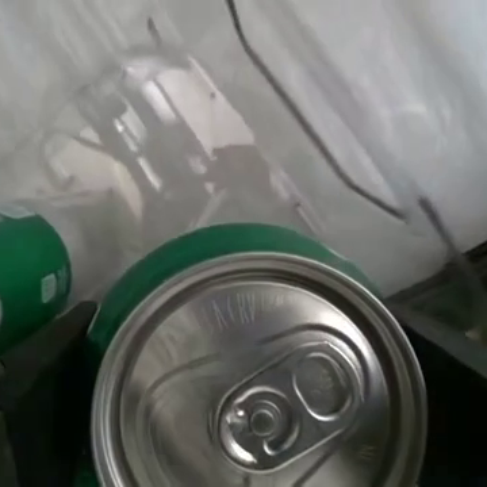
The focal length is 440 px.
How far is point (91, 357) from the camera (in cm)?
9.0
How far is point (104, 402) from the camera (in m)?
0.07
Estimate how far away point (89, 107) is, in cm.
20.7
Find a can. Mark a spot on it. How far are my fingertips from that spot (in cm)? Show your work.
Where the fingertips would meet: pixel (239, 319), depth ~ 10.9 cm
Can: pixel (246, 386), depth ~ 7.3 cm
Ahead = object depth - fingertip depth = 7.3 - 10.9 = -3.6 cm
Right of the fingertips ~ -0.2 cm
Down from the fingertips ~ 0.5 cm
Straight-line distance = sqrt(ahead**2 + right**2 + down**2) = sqrt((-3.6)**2 + (-0.2)**2 + 0.5**2) = 3.6 cm
